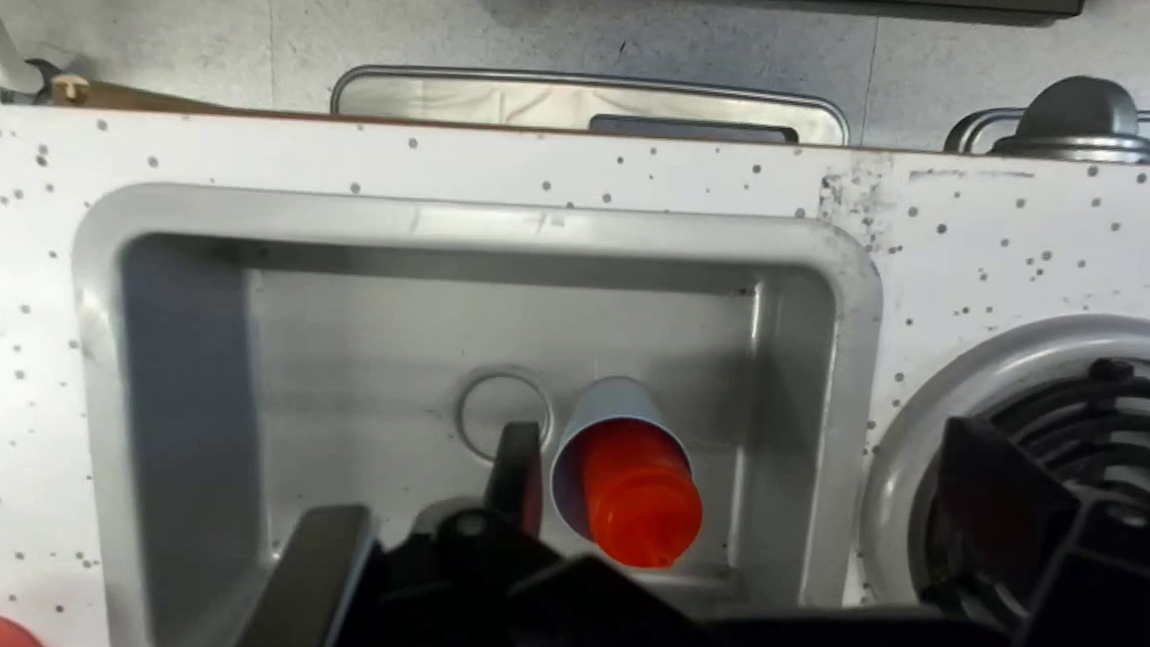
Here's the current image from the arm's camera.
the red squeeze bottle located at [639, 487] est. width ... 3cm.
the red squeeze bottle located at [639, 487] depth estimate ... 22cm.
